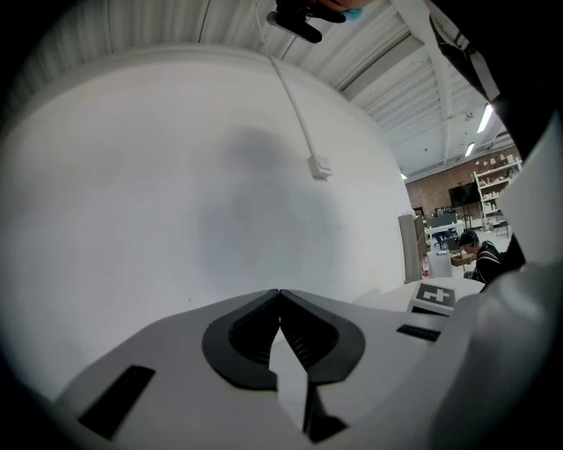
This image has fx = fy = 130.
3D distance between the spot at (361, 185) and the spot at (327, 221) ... 418 mm.
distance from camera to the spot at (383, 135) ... 1449 mm.
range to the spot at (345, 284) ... 502 mm.
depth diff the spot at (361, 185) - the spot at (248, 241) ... 350 mm.
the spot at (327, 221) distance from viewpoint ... 500 mm.
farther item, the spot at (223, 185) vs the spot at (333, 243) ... The spot at (333, 243).
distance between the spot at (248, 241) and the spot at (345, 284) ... 442 mm.
